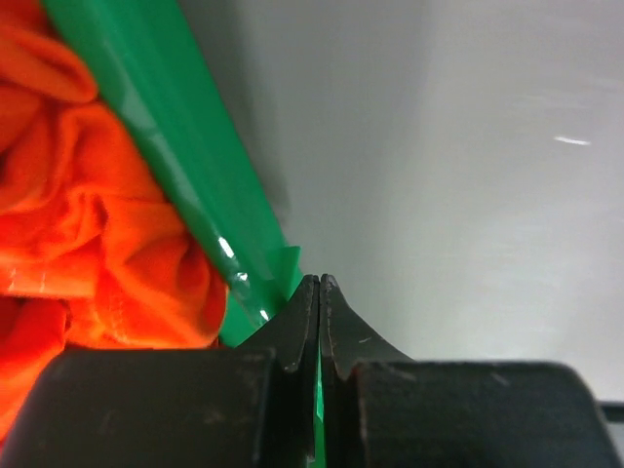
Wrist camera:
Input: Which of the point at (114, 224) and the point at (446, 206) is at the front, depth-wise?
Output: point at (114, 224)
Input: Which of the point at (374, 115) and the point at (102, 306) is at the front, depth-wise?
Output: point at (102, 306)
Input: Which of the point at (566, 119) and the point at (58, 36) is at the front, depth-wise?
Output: point at (58, 36)
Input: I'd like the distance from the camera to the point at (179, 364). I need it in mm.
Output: 34
